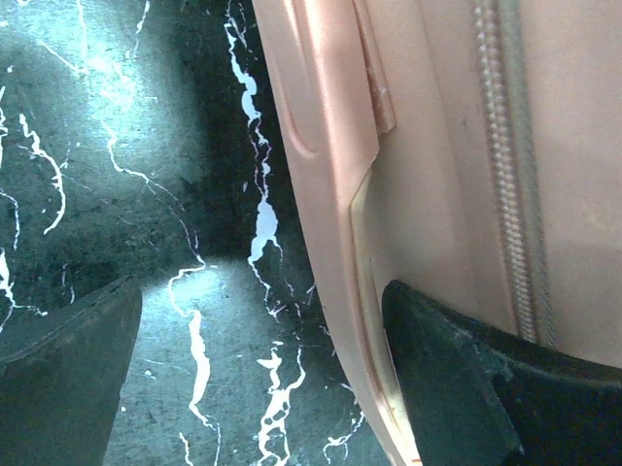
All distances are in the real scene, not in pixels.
dist the point at (87,329) to the point at (268,216): 9.9 centimeters.
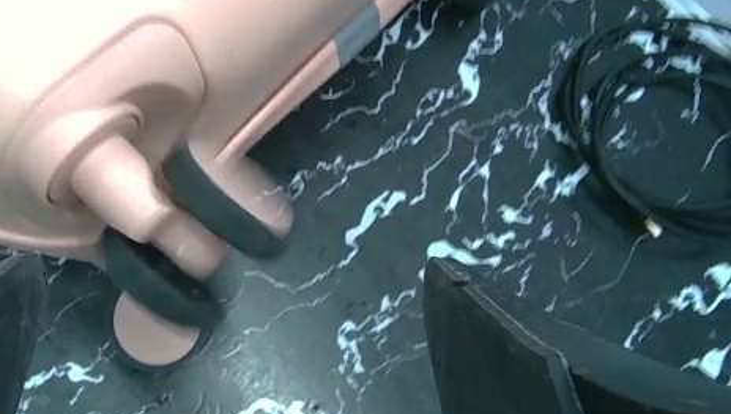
dist the point at (549,362) to the point at (577,180): 42.4 centimeters.
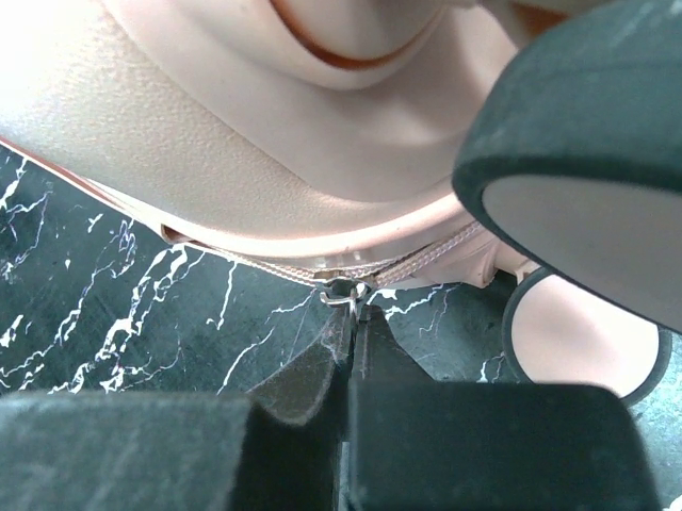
dist the point at (50,331) to the point at (501,342): 30.0 centimeters.
